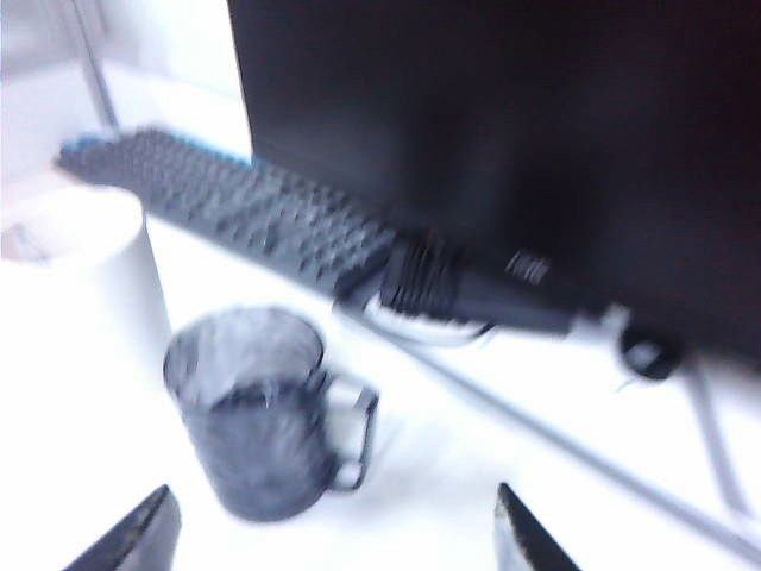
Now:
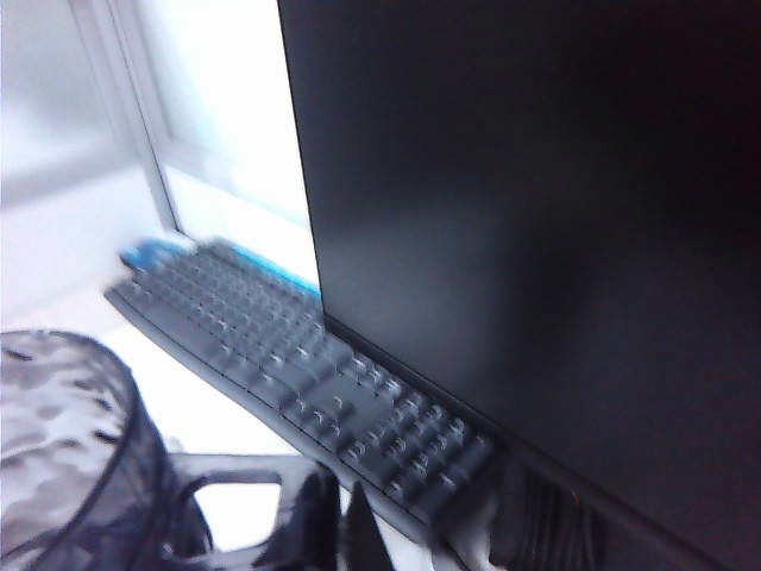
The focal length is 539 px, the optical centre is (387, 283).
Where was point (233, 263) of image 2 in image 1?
[169, 142]
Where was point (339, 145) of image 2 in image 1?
out of view
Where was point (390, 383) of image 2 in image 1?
[306, 214]
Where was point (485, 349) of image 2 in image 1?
[364, 127]
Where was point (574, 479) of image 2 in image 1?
[427, 219]
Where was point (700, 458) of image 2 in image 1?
[489, 160]
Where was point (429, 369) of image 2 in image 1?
[330, 166]
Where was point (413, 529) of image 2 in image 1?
[320, 293]
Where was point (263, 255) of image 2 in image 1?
[197, 136]
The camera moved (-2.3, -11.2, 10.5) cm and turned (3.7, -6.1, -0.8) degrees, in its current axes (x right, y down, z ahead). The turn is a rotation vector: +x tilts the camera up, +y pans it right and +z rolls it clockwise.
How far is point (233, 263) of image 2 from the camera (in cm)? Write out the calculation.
Match in image 1: (169, 142)
Lens distortion: small
With the camera's turn undone = (169, 142) rotated by (-3.7, 6.1, 0.8) degrees = (237, 180)
Shift in y = 180 - 263 = -83 px
Pixels from centre = 180 - 283 = -103 px
Depth = (focal length · move down - pixels from centre · move ahead) / shift = (539 · (-11.2) - (-103) · 10.5) / (-83) = (-6036.8 - (-1081.5)) / (-83) = -4955.3 / (-83) = 59.7 cm
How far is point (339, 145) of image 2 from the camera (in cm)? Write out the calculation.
Match in image 1: out of view, so can't triangulate
Depth by eye ≈ 27.5 cm
